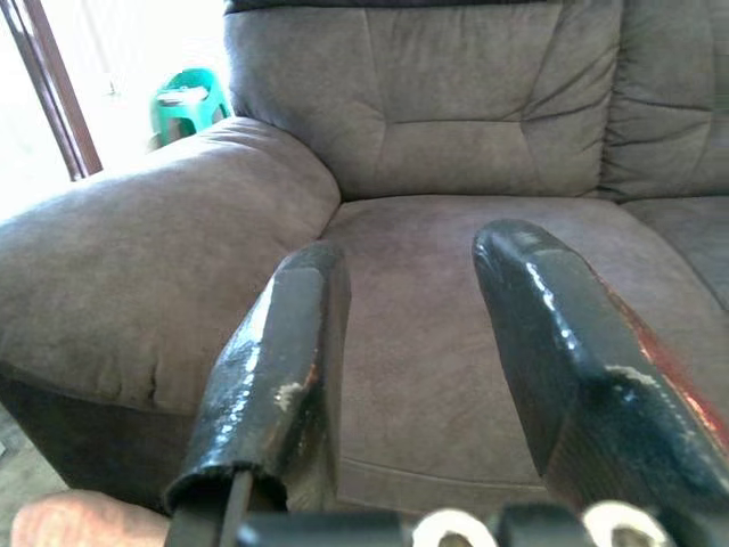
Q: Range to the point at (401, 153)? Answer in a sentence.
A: The distance between the lens and the point at (401, 153) is 78.1 centimetres.
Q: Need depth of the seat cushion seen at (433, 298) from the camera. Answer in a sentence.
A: The camera depth at the seat cushion seen at (433, 298) is 49.1 centimetres.
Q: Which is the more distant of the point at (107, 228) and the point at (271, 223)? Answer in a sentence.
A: For the point at (107, 228) versus the point at (271, 223), the deeper object is the point at (271, 223).
